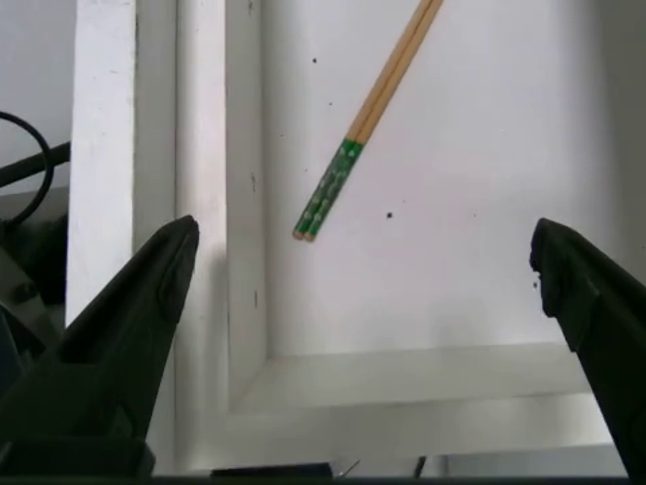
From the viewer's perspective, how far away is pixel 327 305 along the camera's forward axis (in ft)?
0.893

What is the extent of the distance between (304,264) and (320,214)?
3.3 centimetres

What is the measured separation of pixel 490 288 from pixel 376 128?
0.122 metres

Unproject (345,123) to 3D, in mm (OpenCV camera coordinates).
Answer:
(14, -76, 282)

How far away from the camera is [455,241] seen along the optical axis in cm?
26.6

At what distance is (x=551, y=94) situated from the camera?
26.8 centimetres

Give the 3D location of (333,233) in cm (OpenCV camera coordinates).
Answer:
(0.6, -0.5, 27.7)

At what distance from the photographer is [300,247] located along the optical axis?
27.6 cm

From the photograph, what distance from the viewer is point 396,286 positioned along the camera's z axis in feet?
0.881

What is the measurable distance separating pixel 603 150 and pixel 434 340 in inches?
6.18

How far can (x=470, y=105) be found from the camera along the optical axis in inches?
10.71

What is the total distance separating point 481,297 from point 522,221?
5.2 cm

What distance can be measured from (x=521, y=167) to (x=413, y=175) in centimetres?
6.6

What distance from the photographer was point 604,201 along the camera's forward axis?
0.261 metres

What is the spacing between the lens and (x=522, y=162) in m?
0.266

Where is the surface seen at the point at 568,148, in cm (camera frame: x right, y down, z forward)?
(15.1, -5.7, 26.5)

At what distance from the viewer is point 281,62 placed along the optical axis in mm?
294

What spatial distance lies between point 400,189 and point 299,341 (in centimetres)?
11.3
